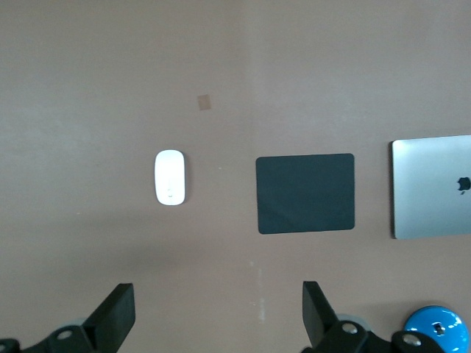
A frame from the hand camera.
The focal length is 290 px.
What's the overall length of the mouse?
a) 113 millimeters
b) 195 millimeters
a)

Grasp planning: width of the mouse?
a) 13 millimeters
b) 60 millimeters
c) 6 millimeters
d) 27 millimeters
b)

